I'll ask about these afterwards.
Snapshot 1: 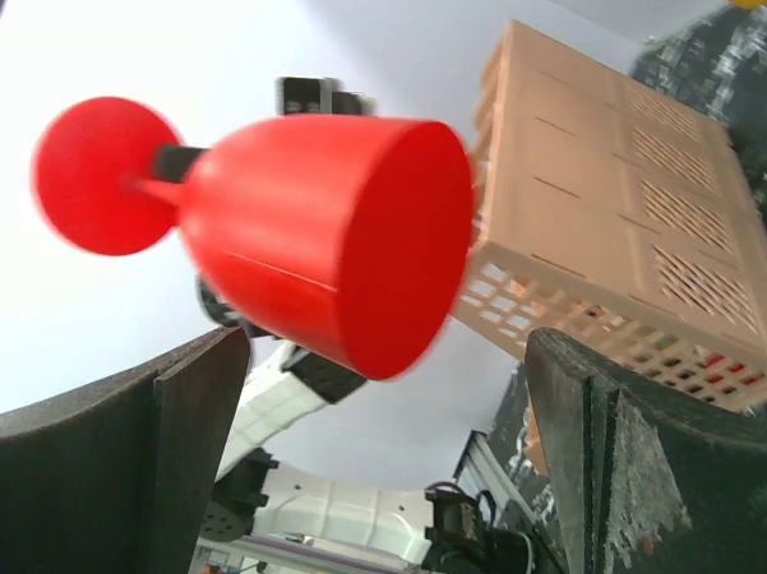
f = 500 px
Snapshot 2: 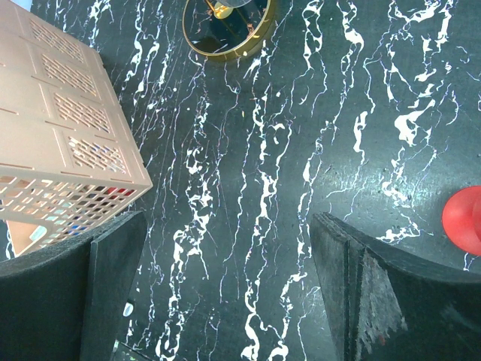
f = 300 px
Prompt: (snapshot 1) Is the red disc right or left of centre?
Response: Left

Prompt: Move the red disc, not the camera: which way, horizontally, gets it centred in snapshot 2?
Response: Left

